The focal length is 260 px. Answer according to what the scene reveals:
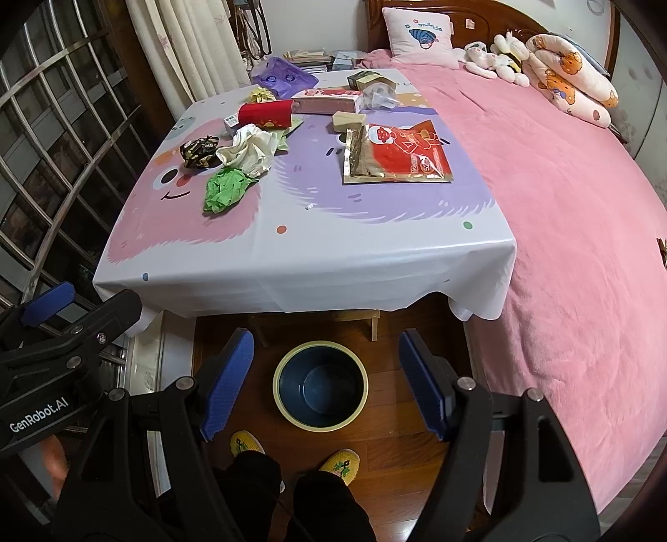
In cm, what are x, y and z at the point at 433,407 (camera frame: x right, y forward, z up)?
(3.6, 7.1, -5.0)

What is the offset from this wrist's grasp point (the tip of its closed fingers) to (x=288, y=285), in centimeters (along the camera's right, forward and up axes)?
(-4.8, 18.4, 0.6)

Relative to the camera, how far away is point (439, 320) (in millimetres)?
865

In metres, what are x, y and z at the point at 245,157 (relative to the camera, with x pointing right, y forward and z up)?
(-0.118, 0.339, 0.149)

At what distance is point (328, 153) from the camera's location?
38.4 centimetres

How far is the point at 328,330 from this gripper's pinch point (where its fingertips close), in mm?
803

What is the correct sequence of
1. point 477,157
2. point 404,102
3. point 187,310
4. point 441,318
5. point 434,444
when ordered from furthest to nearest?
1. point 441,318
2. point 434,444
3. point 477,157
4. point 404,102
5. point 187,310

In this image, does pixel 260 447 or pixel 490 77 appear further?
pixel 490 77

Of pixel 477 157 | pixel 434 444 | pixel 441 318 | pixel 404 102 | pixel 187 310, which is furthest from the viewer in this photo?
pixel 441 318

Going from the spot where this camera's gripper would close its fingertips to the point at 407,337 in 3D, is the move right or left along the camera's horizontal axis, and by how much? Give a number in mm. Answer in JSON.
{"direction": "right", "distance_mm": 35}

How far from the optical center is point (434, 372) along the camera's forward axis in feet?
0.265

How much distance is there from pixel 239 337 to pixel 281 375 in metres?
0.587

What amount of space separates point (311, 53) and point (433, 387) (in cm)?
151.0

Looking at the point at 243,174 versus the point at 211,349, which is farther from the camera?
the point at 211,349

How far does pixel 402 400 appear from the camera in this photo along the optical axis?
29.26 inches

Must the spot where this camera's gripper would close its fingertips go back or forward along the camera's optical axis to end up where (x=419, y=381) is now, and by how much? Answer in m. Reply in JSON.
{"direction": "back", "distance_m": 0.043}

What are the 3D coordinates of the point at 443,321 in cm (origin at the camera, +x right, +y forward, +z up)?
(42.7, 85.8, -22.4)

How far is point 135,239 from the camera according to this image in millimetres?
348

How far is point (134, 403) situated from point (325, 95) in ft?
1.731

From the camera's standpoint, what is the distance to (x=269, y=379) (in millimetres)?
828

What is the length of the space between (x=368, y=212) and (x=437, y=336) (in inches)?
27.95

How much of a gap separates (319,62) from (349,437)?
64.89 inches

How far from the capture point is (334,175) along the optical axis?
1.159 feet

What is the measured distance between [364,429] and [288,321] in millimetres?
482

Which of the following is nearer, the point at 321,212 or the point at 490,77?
the point at 321,212

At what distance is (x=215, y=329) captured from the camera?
94.0cm

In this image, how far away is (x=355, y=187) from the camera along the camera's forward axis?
33.6 centimetres
